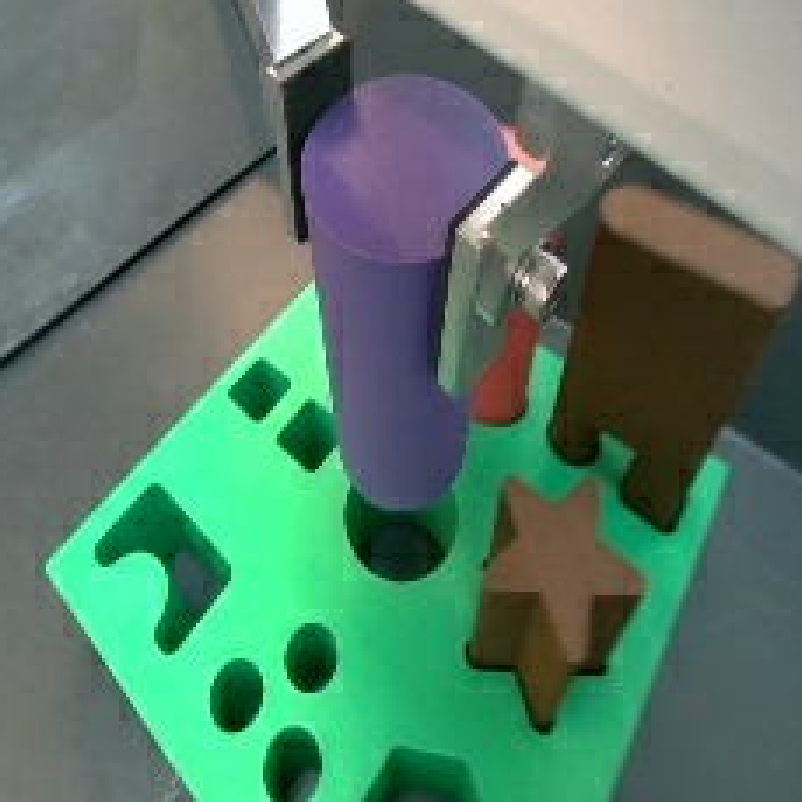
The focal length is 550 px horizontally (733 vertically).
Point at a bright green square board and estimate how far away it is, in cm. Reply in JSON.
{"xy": [302, 663], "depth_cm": 24.5}
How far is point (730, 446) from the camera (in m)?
0.320
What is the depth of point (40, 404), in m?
0.369
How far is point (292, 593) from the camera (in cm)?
23.8
